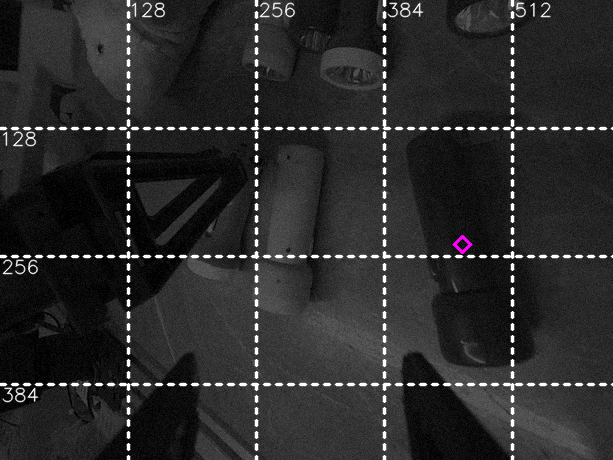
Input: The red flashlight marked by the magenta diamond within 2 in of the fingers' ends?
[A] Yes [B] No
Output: [B] No
